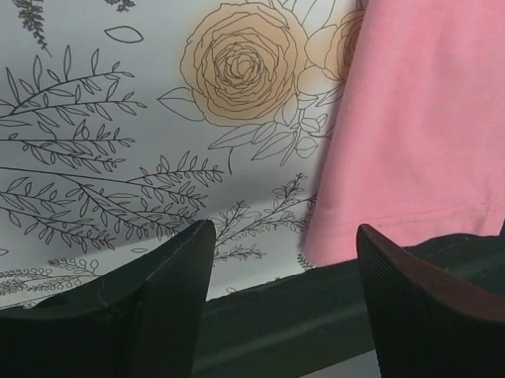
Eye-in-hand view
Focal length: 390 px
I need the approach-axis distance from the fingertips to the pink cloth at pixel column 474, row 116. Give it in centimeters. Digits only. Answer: 4.7
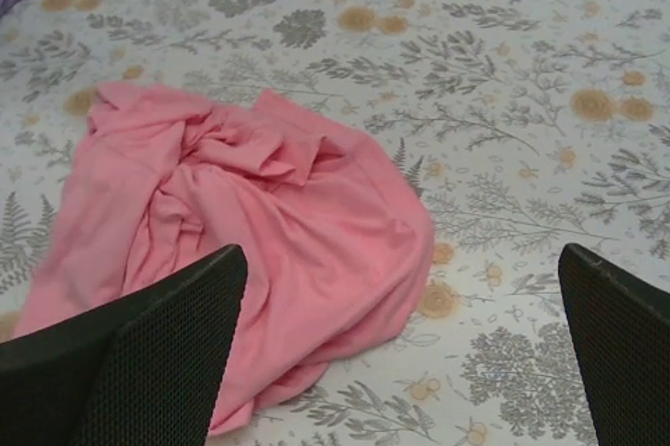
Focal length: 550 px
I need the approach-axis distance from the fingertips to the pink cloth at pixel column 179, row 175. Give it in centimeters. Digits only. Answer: 20.0
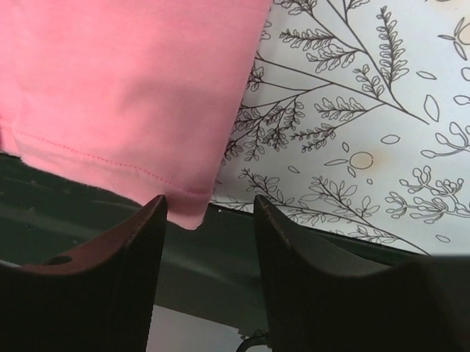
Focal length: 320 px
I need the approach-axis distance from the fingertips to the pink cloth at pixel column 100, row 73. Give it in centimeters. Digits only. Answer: 2.8
